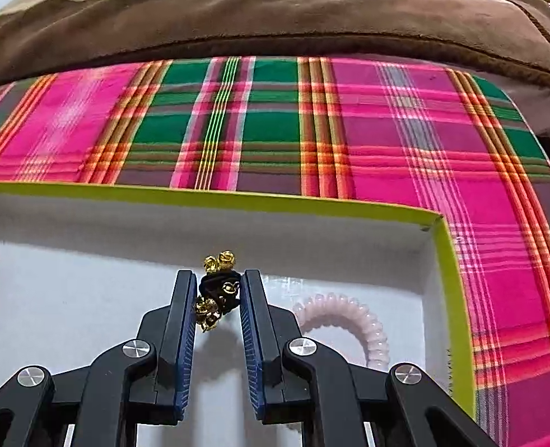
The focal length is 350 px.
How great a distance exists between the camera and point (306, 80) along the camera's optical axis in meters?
0.258

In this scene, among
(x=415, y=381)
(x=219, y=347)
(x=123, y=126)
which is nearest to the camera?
(x=415, y=381)

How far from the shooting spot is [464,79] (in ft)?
0.875

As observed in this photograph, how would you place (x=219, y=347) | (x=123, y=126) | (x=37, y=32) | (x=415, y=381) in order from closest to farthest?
(x=415, y=381) < (x=219, y=347) < (x=123, y=126) < (x=37, y=32)

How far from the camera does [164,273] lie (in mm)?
157

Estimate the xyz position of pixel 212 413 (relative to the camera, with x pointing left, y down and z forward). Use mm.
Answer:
(22, 77, 122)

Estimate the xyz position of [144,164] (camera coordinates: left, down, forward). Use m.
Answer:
(0.082, -0.037, 0.204)

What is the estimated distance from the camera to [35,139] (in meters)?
0.223

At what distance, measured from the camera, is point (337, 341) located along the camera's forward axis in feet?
0.457

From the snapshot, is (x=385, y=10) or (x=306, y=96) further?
(x=385, y=10)

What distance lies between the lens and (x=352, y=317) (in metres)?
0.142

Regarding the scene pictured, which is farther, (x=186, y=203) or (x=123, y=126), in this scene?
(x=123, y=126)

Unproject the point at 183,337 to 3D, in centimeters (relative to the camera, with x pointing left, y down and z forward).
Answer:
(2.2, 2.9, 8.2)

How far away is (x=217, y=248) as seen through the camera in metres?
0.163

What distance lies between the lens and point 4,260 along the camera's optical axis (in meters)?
0.156

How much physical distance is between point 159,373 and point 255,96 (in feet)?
0.710

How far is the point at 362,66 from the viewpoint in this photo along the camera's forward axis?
0.890 feet

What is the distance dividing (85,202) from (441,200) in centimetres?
19.7

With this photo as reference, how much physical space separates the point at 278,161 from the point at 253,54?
393 mm

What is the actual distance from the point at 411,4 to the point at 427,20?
0.057 meters

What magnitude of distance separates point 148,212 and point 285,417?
117mm

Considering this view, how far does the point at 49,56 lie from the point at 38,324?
0.579m

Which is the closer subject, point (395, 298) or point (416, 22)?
point (395, 298)
